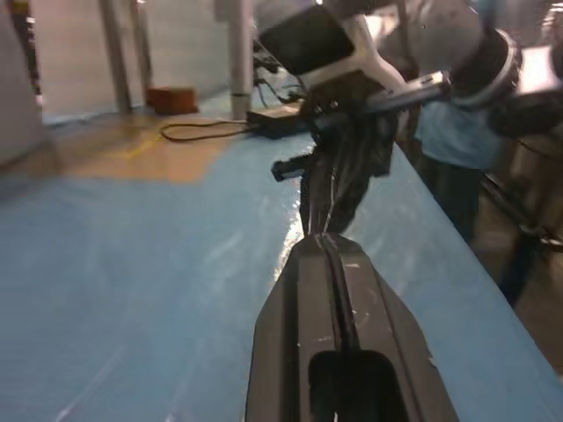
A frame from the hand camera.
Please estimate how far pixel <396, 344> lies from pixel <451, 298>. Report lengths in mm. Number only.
219
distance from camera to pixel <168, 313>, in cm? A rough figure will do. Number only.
25
